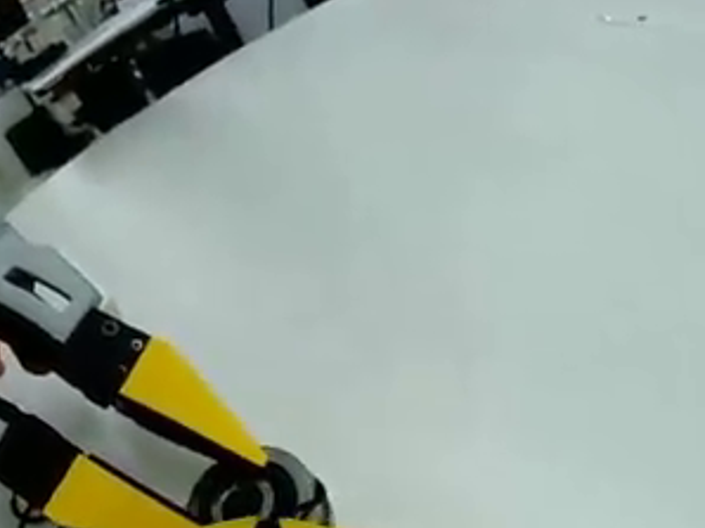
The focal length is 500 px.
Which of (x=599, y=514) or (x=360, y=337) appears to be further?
(x=360, y=337)

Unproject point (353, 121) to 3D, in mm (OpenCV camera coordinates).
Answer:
(3, -97, 333)

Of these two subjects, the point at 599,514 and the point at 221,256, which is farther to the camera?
the point at 221,256

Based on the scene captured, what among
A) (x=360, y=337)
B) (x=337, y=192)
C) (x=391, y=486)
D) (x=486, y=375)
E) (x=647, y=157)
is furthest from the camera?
(x=337, y=192)

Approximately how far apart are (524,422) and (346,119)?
0.252 m

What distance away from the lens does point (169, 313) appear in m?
0.235

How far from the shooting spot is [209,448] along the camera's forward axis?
0.132 meters

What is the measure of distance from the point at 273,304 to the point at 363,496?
0.102 m

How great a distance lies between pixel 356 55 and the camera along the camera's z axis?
44.6 centimetres

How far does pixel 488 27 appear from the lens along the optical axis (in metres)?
0.409

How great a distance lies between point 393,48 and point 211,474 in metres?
0.400

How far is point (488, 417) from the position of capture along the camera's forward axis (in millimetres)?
150

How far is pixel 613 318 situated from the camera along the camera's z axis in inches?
6.34

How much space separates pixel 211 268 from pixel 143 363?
0.418ft

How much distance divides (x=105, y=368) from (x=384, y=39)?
0.430m

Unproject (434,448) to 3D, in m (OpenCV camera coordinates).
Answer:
(0.027, 0.057, 0.148)

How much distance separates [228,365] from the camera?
0.198m

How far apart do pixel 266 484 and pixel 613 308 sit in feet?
0.432

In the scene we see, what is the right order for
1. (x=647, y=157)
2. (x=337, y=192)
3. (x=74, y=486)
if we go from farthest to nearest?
(x=337, y=192) > (x=647, y=157) > (x=74, y=486)

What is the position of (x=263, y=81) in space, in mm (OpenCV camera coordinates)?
(-84, -183, 473)

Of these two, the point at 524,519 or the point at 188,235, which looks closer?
the point at 524,519

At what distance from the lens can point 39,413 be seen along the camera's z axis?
205 millimetres

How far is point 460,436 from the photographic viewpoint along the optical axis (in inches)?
5.82
